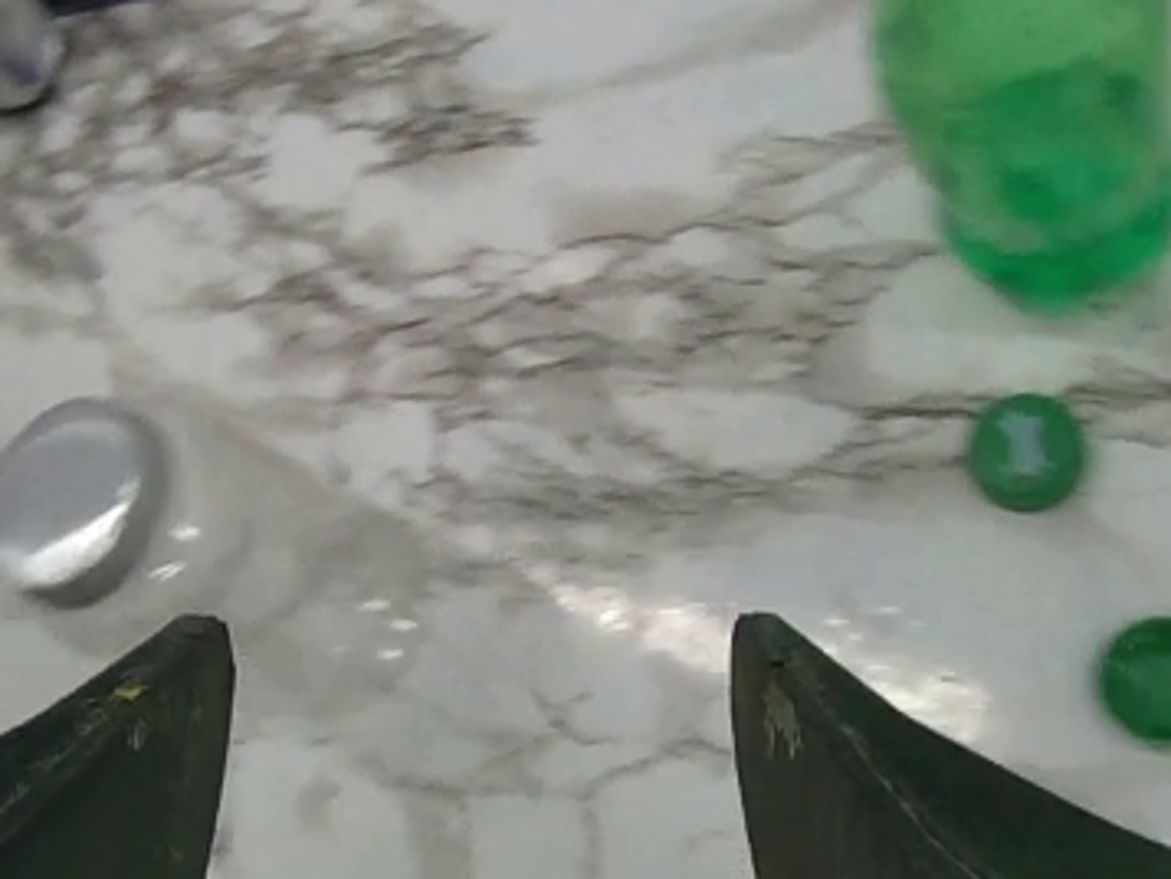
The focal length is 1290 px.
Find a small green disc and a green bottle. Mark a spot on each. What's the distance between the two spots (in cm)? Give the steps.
Small green disc: pixel (1028, 454), depth ≈ 32.7 cm
Green bottle: pixel (1021, 34), depth ≈ 24.7 cm
Difference in the image plane ≈ 8.6 cm
Depth difference = 32.7 - 24.7 = 8.0 cm
Distance = √(difference in the image plane² + depth difference²) = √(8.6² + 8.0²) = 11.7 cm
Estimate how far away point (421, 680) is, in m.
0.406
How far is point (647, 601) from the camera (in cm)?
37.9
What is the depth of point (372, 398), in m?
0.452
